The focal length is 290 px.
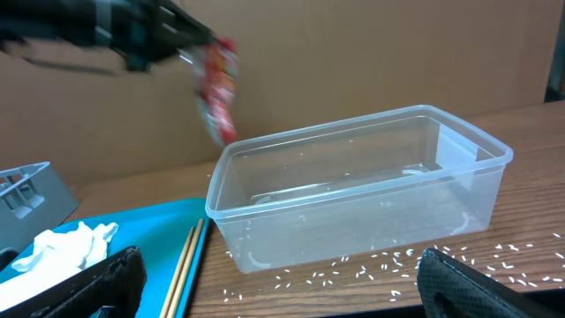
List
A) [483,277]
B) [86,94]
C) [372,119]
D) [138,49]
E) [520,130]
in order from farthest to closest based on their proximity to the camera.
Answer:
1. [86,94]
2. [520,130]
3. [372,119]
4. [138,49]
5. [483,277]

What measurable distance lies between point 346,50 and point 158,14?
1.159 ft

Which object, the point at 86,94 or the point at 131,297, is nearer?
the point at 131,297

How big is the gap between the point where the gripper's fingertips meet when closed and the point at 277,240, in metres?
0.220

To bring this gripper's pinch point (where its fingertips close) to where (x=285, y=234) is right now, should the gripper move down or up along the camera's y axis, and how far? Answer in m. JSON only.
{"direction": "down", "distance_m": 0.046}

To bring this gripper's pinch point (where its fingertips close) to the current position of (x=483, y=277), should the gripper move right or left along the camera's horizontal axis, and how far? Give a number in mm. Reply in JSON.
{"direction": "right", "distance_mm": 51}

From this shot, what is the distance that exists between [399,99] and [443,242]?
0.353 metres

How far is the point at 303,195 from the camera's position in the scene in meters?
0.460

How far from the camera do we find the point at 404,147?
449mm

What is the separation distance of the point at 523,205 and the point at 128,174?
743 mm

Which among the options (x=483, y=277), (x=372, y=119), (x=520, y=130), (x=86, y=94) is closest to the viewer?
(x=483, y=277)

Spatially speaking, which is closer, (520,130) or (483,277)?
(483,277)

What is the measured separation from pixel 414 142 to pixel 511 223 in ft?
0.547

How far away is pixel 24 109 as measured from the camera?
2.017 feet

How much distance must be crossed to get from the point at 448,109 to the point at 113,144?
73.9cm

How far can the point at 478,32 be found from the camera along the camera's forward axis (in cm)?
52.9

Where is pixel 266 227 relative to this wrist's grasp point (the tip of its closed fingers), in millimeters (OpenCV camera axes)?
(-14, 37, 201)

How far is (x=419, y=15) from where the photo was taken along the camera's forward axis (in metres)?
0.517

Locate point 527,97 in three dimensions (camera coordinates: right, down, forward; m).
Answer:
(0.510, -0.124, 0.584)

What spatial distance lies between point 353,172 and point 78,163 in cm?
63.4

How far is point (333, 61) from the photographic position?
0.557 metres

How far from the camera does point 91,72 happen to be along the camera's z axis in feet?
1.886

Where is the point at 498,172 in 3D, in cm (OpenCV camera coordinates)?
(21.3, 1.4, 27.7)

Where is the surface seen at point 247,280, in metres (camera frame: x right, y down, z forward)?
(-0.037, 0.141, 0.329)

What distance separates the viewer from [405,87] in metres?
0.578

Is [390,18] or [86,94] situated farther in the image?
[86,94]

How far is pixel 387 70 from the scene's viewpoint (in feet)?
1.849
